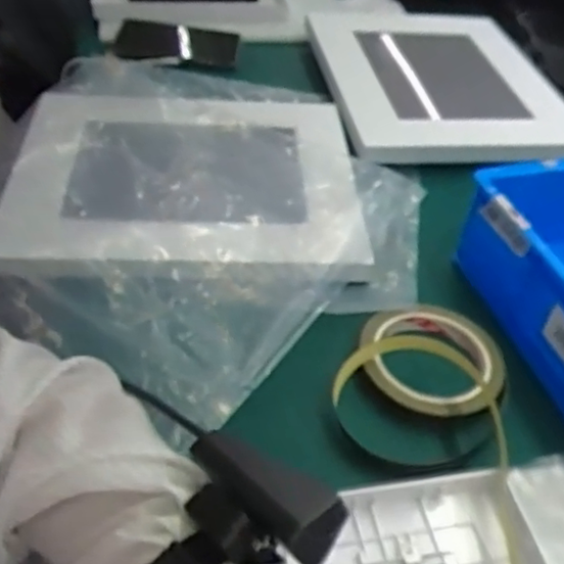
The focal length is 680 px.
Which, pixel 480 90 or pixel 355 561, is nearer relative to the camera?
pixel 355 561

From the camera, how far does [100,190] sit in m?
0.601

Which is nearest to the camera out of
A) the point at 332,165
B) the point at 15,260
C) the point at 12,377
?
the point at 12,377

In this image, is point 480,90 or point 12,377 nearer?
point 12,377

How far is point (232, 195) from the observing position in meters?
0.597

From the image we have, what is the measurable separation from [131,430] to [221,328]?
0.509 ft

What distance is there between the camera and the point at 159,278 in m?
0.527

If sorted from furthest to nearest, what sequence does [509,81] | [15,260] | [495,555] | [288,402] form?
1. [509,81]
2. [15,260]
3. [288,402]
4. [495,555]

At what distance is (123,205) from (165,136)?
0.125m

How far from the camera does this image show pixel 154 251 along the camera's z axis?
543 mm

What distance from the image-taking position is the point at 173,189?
61.1cm

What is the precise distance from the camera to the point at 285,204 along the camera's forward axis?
582 mm

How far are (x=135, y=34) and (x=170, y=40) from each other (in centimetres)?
6.3

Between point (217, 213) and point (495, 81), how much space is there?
2.054ft

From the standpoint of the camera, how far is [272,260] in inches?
21.42

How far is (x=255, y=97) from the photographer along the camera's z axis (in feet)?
2.545

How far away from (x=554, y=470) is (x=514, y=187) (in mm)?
240

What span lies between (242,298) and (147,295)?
71mm

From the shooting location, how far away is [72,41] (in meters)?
0.883

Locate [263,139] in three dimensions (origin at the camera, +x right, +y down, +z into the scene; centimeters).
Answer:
(-1.9, -14.0, 66.6)

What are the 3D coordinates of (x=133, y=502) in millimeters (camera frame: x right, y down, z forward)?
(-65, 96, 298)

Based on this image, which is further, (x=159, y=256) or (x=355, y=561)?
(x=159, y=256)

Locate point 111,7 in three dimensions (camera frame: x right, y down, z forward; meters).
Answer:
(-0.259, -0.418, 1.025)
